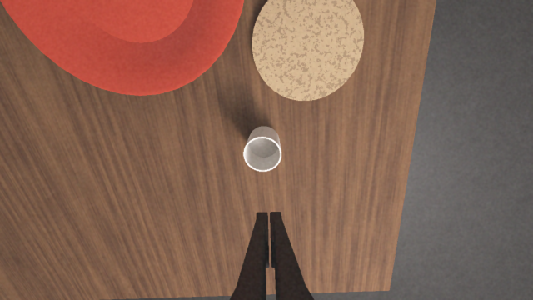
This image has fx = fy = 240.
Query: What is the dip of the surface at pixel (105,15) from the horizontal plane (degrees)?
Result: 0
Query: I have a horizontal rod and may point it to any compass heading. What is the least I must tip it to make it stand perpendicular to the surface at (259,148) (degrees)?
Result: 90
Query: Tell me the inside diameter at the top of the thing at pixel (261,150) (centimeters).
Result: 3
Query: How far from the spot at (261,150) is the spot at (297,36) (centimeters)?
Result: 10
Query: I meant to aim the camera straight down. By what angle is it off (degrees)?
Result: 23
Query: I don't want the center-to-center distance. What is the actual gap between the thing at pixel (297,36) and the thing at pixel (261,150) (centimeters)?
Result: 3
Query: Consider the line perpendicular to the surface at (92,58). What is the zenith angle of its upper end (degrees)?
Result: 27
